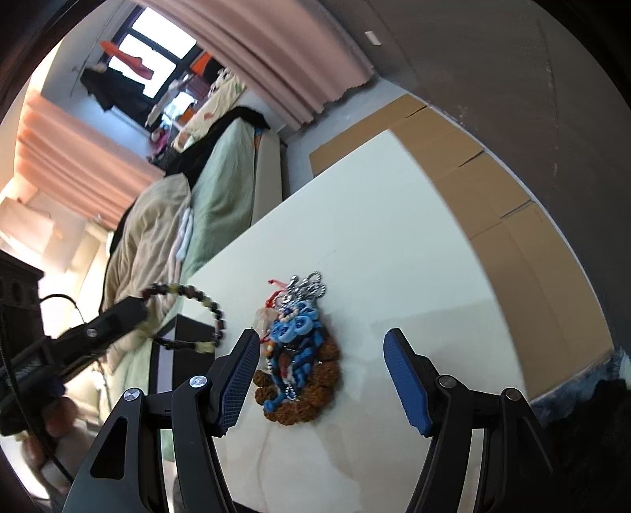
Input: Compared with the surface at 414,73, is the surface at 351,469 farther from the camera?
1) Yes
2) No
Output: 2
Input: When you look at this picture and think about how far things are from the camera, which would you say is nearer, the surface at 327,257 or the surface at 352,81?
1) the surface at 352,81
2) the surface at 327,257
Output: 2
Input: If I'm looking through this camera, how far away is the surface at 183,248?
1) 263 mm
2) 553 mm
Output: 2
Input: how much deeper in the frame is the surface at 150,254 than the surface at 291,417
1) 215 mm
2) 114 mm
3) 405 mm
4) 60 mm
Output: 3
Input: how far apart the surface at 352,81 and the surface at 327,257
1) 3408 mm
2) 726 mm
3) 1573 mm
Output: 3
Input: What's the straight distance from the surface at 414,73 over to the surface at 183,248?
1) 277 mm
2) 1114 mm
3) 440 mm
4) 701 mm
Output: 2
